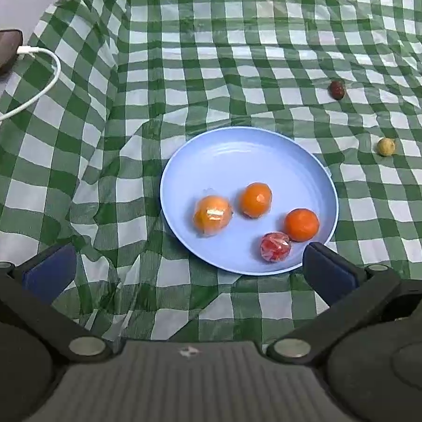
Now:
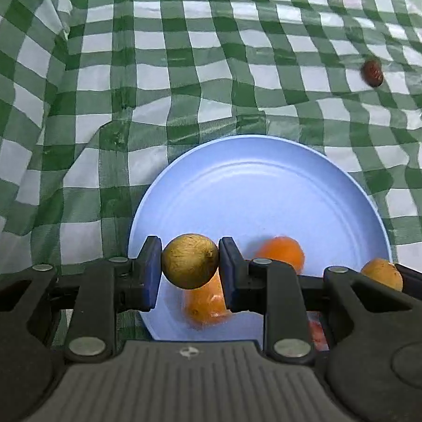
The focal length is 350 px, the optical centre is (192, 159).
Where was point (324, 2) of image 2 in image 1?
[304, 42]
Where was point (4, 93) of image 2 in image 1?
[85, 97]
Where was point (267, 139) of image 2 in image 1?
[251, 129]
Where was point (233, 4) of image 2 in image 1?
[233, 48]
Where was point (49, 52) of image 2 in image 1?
[107, 79]
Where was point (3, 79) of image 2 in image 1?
[82, 90]
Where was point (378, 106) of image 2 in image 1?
[339, 112]
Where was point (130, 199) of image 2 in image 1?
[161, 166]
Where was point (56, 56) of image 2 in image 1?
[111, 82]
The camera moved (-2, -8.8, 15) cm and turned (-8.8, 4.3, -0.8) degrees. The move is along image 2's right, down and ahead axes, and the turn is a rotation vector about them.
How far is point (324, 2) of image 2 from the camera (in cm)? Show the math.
Match in image 1: (304, 42)
Lens distortion: too large to triangulate
Estimated depth ≈ 45.5 cm
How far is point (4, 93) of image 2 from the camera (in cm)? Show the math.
Match in image 1: (85, 97)
Lens distortion: too large to triangulate
Estimated depth ≈ 22.8 cm
